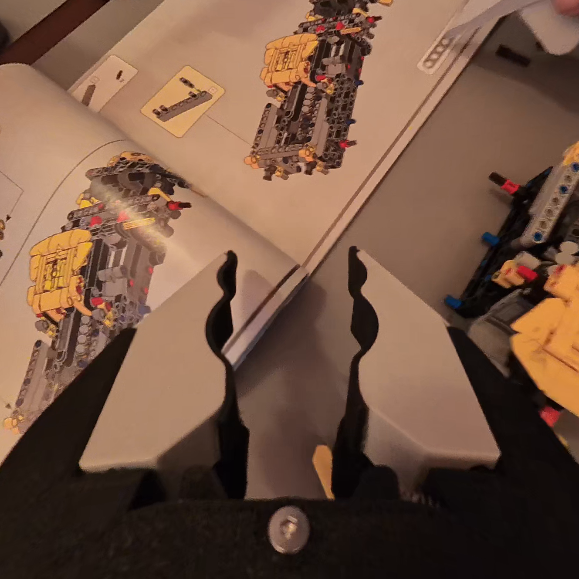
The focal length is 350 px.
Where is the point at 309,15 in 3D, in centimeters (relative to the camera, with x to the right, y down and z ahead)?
(1.5, -19.2, 24.3)

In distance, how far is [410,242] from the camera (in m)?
0.216

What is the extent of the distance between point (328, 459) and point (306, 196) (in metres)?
0.149

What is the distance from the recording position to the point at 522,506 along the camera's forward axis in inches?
2.18

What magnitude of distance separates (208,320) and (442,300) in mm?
162

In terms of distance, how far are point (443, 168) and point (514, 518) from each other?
0.714ft

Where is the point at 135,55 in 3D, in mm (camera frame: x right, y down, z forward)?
(-98, -151, 228)

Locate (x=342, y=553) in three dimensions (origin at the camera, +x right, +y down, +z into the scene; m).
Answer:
(0.007, 0.036, 0.047)

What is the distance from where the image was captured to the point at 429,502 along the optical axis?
6.5 centimetres

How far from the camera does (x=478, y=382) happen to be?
76 mm

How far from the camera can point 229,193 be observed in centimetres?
21.1

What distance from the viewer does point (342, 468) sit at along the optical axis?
0.188 m

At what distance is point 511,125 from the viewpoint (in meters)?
0.235

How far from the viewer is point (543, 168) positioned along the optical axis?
0.753 ft

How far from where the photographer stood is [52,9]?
237 millimetres

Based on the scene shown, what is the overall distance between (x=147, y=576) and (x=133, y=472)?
0.019 meters
